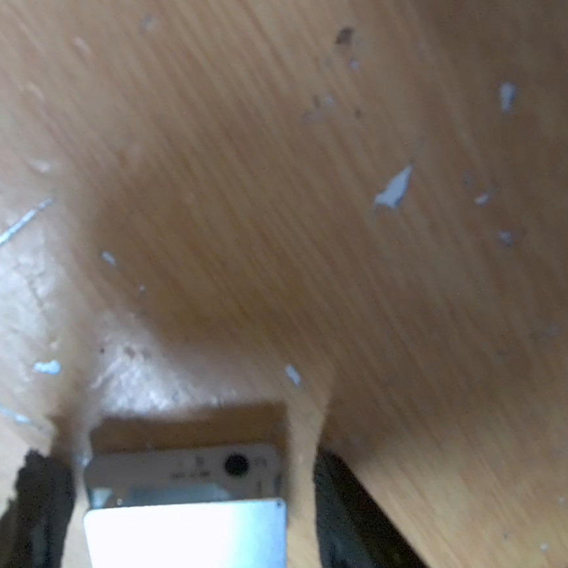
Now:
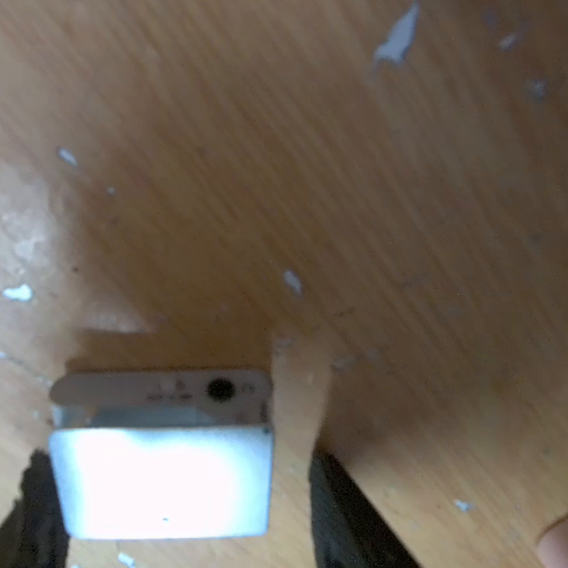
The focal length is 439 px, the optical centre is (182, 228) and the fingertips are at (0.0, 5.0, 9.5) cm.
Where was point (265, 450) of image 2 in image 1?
[279, 521]
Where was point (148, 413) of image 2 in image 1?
[172, 491]
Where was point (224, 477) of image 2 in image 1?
[239, 546]
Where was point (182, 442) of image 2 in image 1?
[201, 514]
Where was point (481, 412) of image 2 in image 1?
[450, 498]
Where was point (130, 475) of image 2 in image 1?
[154, 544]
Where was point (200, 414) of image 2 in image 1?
[219, 490]
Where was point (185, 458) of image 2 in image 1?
[203, 527]
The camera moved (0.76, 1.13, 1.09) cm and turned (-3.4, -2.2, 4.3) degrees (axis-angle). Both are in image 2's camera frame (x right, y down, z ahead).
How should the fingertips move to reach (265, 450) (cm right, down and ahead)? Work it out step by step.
In image 1: (279, 521)
Lens distortion: small, but non-square pixels can throw off triangulation
Depth ≈ 7.6 cm
Right of the camera ≈ 1.4 cm
Down from the camera ≈ 3.6 cm
From the fingertips = (right, down, depth) - fingertips = (1.4, 3.6, 7.6) - (0.0, 5.0, 9.5) = (1.4, -1.4, -1.9) cm
Is that point where the fingertips would close? no
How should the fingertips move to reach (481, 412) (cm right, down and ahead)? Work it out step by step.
In image 1: (450, 498)
Lens distortion: small, but non-square pixels can throw off triangulation
Depth ≈ 8.7 cm
Right of the camera ≈ 5.9 cm
Down from the camera ≈ 3.4 cm
From the fingertips = (right, down, depth) - fingertips = (5.9, 3.4, 8.7) - (0.0, 5.0, 9.5) = (5.9, -1.6, -0.8) cm
Is that point where the fingertips would close? no
